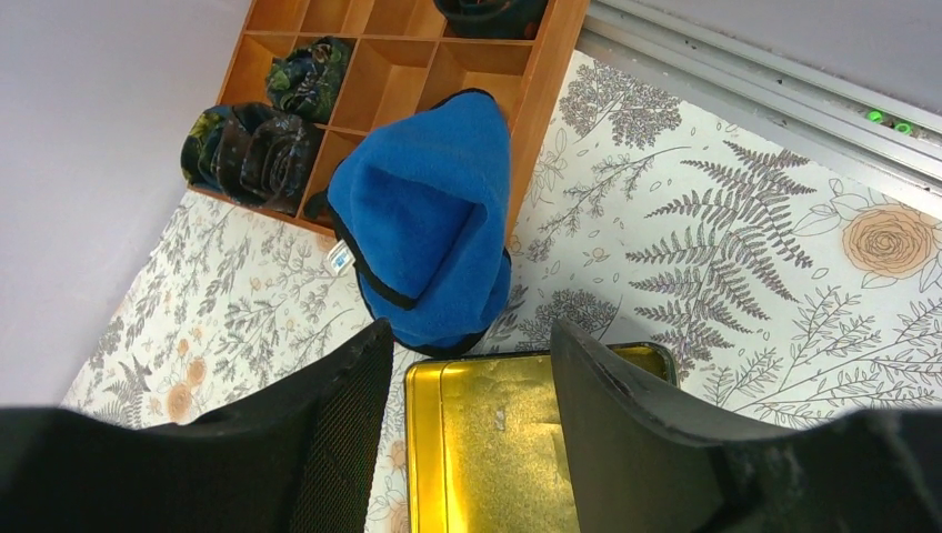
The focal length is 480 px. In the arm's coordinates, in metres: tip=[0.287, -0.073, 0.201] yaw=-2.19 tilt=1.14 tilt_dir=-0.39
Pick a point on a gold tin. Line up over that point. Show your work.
Gold tin: pixel (489, 466)
Spot straight below the gripper: (609, 353)
Offset right in the image ≈ -0.089 m
Offset up in the image ≈ -0.078 m
Image right, in the arm's axes = (cos(yaw), sin(yaw)) = (cos(-2.19), sin(-2.19)) = (-0.580, -0.814)
Image up, in the arm's axes = (-sin(yaw), cos(yaw)) = (0.814, -0.580)
Move = offset right × image right + offset up × image up = -0.089 × (-0.580, -0.814) + (-0.078) × (0.814, -0.580) = (-0.012, 0.118) m
Goal = tip + move = (0.287, -0.073) + (-0.012, 0.118) = (0.275, 0.045) m
Distance to move = √((-0.012)² + 0.118²) = 0.119 m
Lined up to begin with (within 0.02 m)? 0.119 ≥ 0.02, so no
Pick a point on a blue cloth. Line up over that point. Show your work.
Blue cloth: pixel (420, 183)
Spot straight below the gripper: (609, 353)
Offset right in the image ≈ -0.086 m
Offset up in the image ≈ 0.101 m
Image right, in the arm's axes = (cos(yaw), sin(yaw)) = (cos(-2.19), sin(-2.19)) = (-0.580, -0.814)
Image up, in the arm's axes = (-sin(yaw), cos(yaw)) = (0.814, -0.580)
Move = offset right × image right + offset up × image up = -0.086 × (-0.580, -0.814) + 0.101 × (0.814, -0.580) = (0.132, 0.011) m
Goal = tip + move = (0.287, -0.073) + (0.132, 0.011) = (0.419, -0.062) m
Distance to move = √(0.132² + 0.011²) = 0.132 m
Lined up to begin with (within 0.02 m)? 0.132 ≥ 0.02, so no
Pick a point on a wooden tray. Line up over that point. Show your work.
Wooden tray: pixel (393, 38)
Spot straight below the gripper: (609, 353)
Offset right in the image ≈ -0.146 m
Offset up in the image ≈ 0.257 m
Image right, in the arm's axes = (cos(yaw), sin(yaw)) = (cos(-2.19), sin(-2.19)) = (-0.580, -0.814)
Image up, in the arm's axes = (-sin(yaw), cos(yaw)) = (0.814, -0.580)
Move = offset right × image right + offset up × image up = -0.146 × (-0.580, -0.814) + 0.257 × (0.814, -0.580) = (0.294, -0.030) m
Goal = tip + move = (0.287, -0.073) + (0.294, -0.030) = (0.581, -0.103) m
Distance to move = √(0.294² + (-0.030)²) = 0.296 m
Lined up to begin with (within 0.02 m)? 0.296 ≥ 0.02, so no
